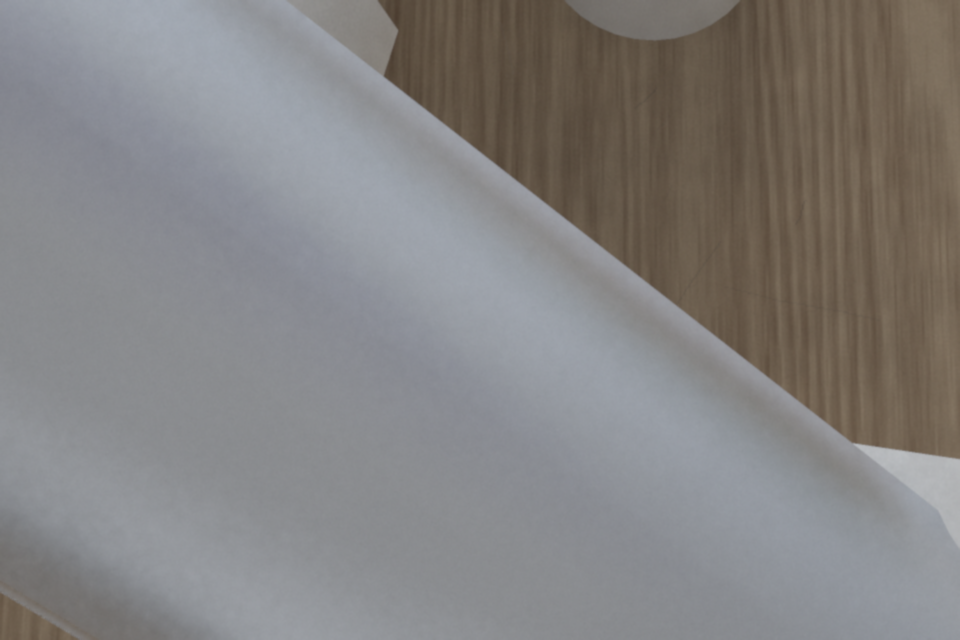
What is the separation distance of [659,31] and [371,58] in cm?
20.6

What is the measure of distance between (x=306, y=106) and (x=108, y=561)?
4.6cm

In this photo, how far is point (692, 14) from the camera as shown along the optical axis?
50.8cm

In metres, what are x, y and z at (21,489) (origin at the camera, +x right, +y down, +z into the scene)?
(-0.041, 0.015, 0.142)

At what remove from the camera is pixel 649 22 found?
0.511 metres

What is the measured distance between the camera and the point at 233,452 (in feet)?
0.463

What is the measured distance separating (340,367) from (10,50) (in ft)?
0.129

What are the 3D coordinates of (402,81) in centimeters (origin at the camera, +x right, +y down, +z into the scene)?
(-2.6, -7.9, 52.6)

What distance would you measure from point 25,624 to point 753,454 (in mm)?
383

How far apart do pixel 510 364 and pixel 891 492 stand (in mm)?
56

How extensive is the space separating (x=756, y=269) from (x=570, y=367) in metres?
0.370

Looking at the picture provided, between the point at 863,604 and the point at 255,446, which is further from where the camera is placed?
the point at 863,604

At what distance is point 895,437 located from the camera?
50.8 cm

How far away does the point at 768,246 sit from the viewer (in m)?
0.517

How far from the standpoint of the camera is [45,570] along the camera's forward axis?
0.150 metres

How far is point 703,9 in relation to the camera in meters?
0.506

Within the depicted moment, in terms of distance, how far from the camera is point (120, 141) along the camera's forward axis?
0.136 m

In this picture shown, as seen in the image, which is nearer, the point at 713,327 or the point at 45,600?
the point at 45,600

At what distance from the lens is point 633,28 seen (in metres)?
0.519

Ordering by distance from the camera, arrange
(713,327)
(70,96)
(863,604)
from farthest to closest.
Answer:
(713,327)
(863,604)
(70,96)

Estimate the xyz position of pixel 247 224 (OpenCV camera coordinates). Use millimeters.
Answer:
(-21, -8, 140)

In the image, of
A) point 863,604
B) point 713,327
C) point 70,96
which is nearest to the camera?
point 70,96
